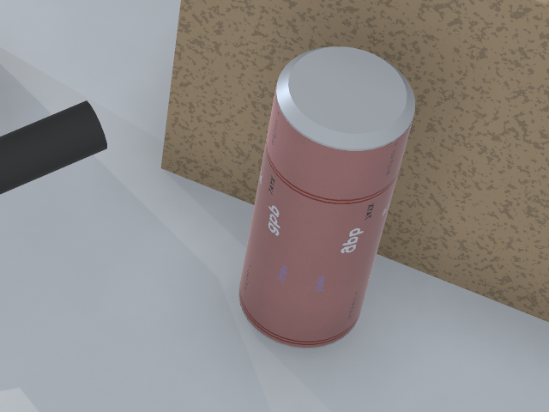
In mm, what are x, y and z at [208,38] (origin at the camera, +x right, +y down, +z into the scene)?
(-28, -69, 742)

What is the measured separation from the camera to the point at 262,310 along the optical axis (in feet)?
2.440

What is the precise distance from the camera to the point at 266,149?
0.693 metres

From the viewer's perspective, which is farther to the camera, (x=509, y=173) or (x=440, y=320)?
(x=440, y=320)

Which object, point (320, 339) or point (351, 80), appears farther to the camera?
point (320, 339)

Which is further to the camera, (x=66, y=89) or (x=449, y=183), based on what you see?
(x=66, y=89)

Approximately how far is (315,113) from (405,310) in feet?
0.483

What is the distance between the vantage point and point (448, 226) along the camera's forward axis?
0.765 m

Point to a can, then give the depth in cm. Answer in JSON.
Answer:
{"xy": [323, 194], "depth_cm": 67.7}

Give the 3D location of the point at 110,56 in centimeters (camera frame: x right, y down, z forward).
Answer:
(-7.8, -7.1, 85.4)

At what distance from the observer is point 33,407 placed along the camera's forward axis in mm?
722

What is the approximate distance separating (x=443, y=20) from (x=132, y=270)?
0.182 metres

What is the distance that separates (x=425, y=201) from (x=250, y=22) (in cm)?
10.9

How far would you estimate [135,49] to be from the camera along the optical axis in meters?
0.859

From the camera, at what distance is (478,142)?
2.376ft

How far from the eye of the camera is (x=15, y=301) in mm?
754

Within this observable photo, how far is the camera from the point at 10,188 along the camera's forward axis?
2.373ft

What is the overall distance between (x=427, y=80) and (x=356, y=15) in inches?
1.53
